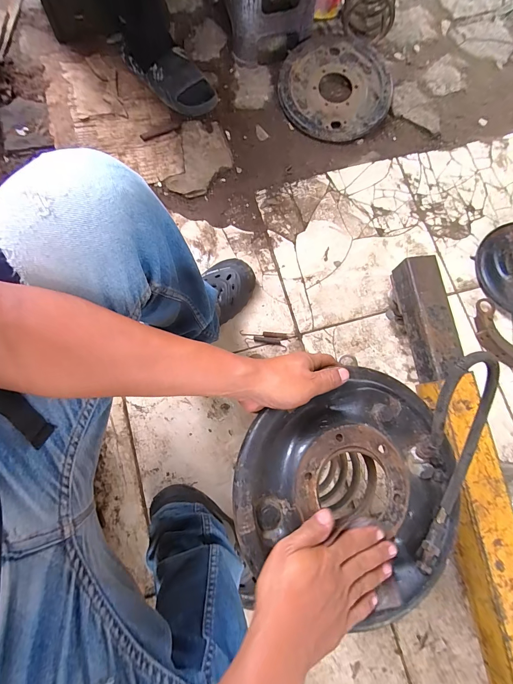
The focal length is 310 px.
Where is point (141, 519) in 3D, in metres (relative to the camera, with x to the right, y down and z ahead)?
(-0.227, 0.350, 0.613)

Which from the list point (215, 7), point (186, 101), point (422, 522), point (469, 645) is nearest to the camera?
point (422, 522)

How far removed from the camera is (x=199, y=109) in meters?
0.802

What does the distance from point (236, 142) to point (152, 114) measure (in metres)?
0.223

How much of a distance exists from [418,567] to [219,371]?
31.8 cm

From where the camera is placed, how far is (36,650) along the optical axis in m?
0.252

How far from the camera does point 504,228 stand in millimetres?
764

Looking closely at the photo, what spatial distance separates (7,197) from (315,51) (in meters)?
0.950

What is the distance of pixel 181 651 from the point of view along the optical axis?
336 millimetres

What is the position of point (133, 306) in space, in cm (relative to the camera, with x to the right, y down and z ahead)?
(-12.0, -3.4, 30.4)

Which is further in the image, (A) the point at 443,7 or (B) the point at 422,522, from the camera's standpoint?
(A) the point at 443,7

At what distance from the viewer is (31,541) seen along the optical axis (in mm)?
280

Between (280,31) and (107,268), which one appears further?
(280,31)

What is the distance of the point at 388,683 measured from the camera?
0.571m

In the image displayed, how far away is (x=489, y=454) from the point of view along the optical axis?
50.5 cm

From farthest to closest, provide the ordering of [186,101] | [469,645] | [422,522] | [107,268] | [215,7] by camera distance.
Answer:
1. [215,7]
2. [186,101]
3. [469,645]
4. [422,522]
5. [107,268]

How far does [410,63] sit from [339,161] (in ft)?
1.314

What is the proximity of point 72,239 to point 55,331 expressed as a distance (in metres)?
0.074

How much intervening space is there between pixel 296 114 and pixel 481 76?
1.811 ft

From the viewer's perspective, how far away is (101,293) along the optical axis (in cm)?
27.8

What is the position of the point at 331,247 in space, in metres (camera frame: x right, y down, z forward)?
(0.182, -0.230, 0.761)

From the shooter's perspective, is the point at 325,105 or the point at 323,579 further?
the point at 325,105

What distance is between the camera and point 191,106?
792 mm
